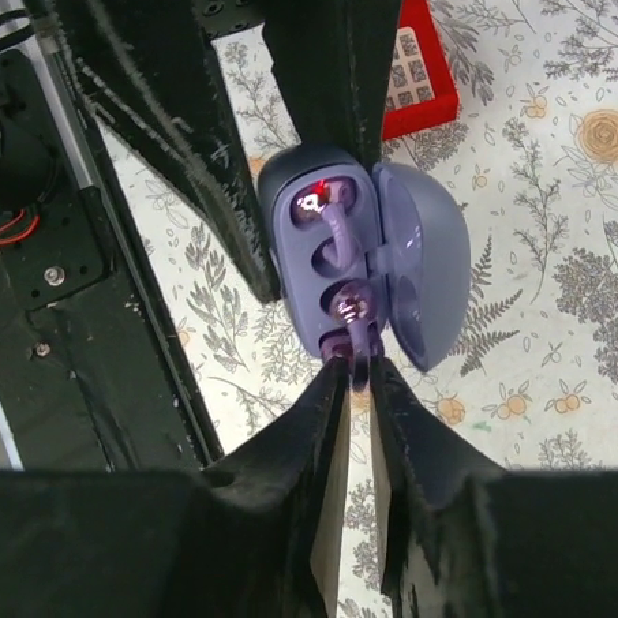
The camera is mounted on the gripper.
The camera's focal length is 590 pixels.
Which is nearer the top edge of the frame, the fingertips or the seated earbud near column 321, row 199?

the seated earbud near column 321, row 199

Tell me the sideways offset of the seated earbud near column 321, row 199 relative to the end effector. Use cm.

0.9 centimeters to the left

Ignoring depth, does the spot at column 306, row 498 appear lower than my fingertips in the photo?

yes

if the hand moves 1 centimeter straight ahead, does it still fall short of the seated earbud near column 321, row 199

yes

